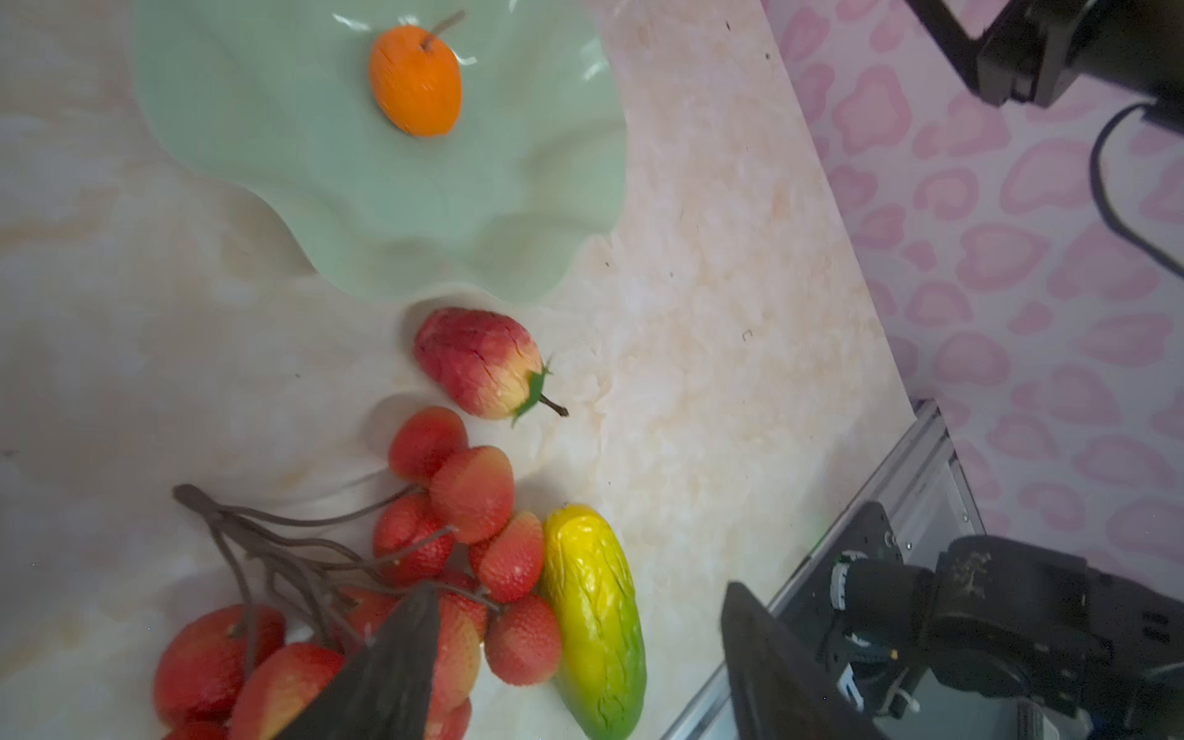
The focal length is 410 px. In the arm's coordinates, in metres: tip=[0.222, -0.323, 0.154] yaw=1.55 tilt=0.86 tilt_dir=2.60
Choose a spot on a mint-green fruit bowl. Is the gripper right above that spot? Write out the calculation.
Mint-green fruit bowl: pixel (478, 206)
Spot straight below the gripper: (448, 546)
Error right in the picture ≈ 0.011 m
Error up in the picture ≈ 0.183 m
Picture right, in the arm's axes = (cos(yaw), sin(yaw)) = (cos(1.55), sin(1.55)) = (0.021, 1.000)
Picture up, in the arm's axes = (-sin(yaw), cos(yaw)) = (-1.000, 0.021)
Move = error right × picture right + error up × picture up = 0.011 × (0.021, 1.000) + 0.183 × (-1.000, 0.021) = (-0.183, 0.015) m
New position = tip + move = (0.222, -0.323) + (-0.183, 0.015) = (0.039, -0.308) m
Distance to move = √((-0.183)² + 0.015²) = 0.184 m
Lined up (within 0.02 m)? 0.184 ≥ 0.02, so no
